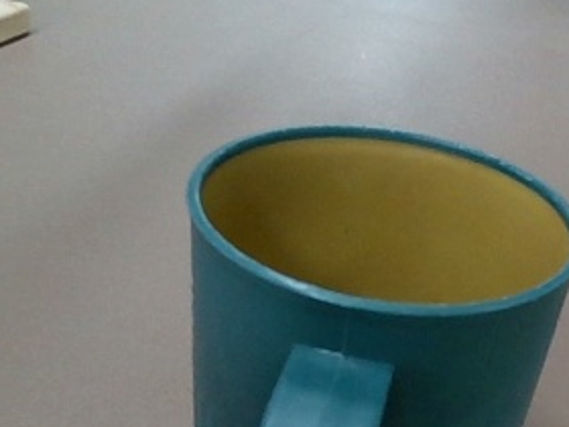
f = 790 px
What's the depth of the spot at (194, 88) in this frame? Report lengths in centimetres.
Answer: Around 49.7 centimetres.
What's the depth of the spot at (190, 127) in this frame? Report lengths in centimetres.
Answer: Around 43.9 centimetres.
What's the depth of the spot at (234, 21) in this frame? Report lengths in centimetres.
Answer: Around 64.5 centimetres.
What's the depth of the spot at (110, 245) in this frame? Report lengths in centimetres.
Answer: Around 32.1 centimetres.
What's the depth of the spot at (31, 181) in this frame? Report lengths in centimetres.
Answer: Around 36.4 centimetres.
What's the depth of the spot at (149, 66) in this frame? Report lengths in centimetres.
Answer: Around 52.3 centimetres.
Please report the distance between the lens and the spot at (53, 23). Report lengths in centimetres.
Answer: 58.6 centimetres from the camera.
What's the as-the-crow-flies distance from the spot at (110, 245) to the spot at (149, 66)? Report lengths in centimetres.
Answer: Straight line: 22.8 centimetres.
